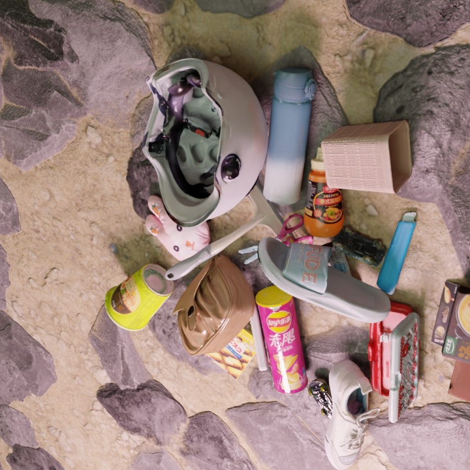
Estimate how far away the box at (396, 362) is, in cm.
104.5
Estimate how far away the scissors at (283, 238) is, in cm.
104.6
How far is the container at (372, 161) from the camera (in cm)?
89.9
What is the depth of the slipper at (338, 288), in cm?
98.9
